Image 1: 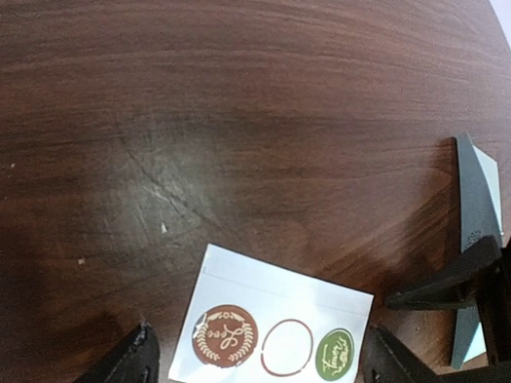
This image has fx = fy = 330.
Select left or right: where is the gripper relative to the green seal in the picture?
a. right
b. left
b. left
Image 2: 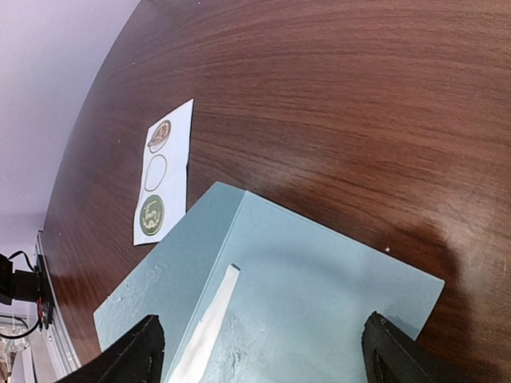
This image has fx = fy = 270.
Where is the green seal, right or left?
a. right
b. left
b. left
